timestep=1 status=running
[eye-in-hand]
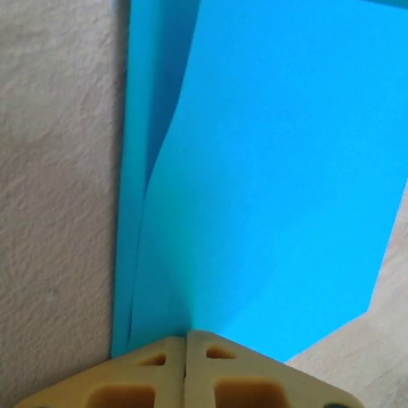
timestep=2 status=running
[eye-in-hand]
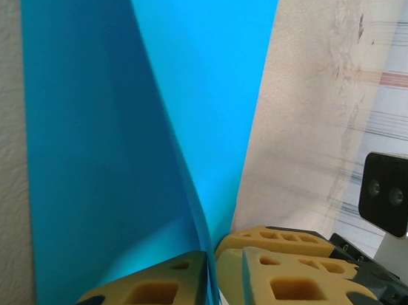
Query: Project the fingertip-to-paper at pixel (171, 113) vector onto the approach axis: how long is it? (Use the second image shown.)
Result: Close to 0.7 inches.
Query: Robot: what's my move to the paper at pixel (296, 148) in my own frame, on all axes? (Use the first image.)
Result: That's 0.9 inches to the right, 1.5 inches up and 0.7 inches forward.
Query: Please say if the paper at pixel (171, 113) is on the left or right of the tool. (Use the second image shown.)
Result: Left.
